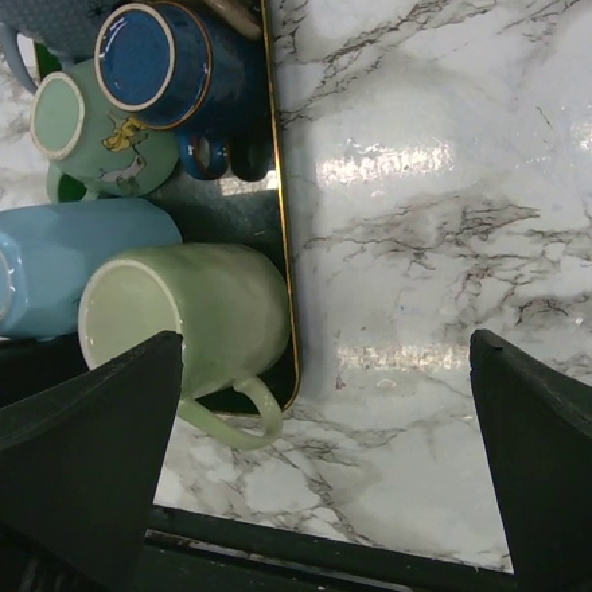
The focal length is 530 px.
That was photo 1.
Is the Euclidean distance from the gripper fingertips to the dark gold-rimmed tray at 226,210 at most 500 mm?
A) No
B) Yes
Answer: B
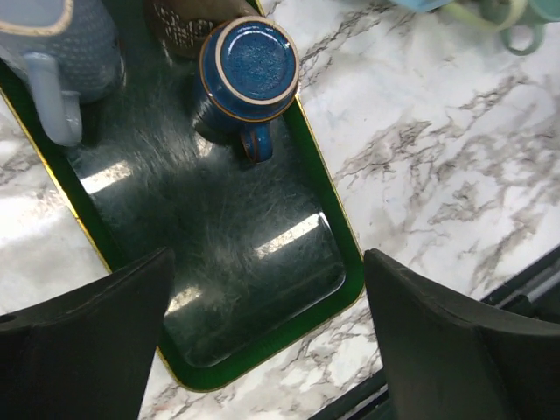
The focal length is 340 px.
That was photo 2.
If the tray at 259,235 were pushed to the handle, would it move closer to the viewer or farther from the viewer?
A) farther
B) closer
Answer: B
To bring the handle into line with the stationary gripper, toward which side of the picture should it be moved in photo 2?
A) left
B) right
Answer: B
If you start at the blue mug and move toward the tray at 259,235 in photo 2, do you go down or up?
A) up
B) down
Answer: B
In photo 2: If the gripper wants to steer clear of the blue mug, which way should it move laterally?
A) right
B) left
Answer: A
